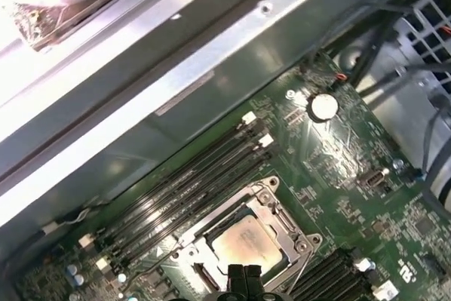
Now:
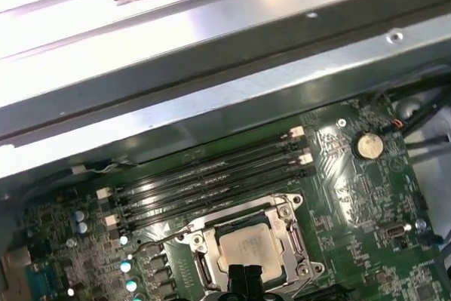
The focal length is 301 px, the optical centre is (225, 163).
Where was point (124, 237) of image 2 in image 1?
[121, 274]
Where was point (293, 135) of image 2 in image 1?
[247, 122]
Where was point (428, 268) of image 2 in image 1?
[420, 203]
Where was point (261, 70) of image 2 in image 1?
[146, 86]
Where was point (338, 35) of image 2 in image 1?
[208, 26]
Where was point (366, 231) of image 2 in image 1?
[350, 188]
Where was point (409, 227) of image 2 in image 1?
[386, 170]
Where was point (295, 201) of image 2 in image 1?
[272, 183]
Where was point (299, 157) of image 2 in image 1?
[259, 141]
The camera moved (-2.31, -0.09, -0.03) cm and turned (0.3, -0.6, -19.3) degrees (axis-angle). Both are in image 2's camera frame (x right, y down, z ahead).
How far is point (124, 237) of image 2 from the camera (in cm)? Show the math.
In image 1: (121, 274)
Lens distortion: small
With the camera's turn undone = (121, 274) rotated by (-0.3, 0.6, 19.3) degrees = (93, 235)
Parallax in x = 93 - 124 = -31 px
Pixels from centre = 93 - 225 = -132 px
Depth = (focal length · move right - pixels from centre · move ahead) / parallax = (301 · (-2.31) - (-132) · (-0.03)) / (-31) = (-695.31 - 3.96) / (-31) = -699.27 / (-31) = 22.6 cm
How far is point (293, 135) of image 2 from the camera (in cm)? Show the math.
In image 1: (247, 122)
Lens distortion: small
With the camera's turn undone = (247, 122) rotated by (-0.3, 0.6, 19.3) degrees = (262, 134)
Parallax in x = 262 - 293 = -31 px
Pixels from centre = 262 - 225 = 37 px
Depth = (focal length · move right - pixels from centre · move ahead) / parallax = (301 · (-2.31) - 37 · (-0.03)) / (-31) = (-695.31 - (-1.11)) / (-31) = -694.2 / (-31) = 22.4 cm
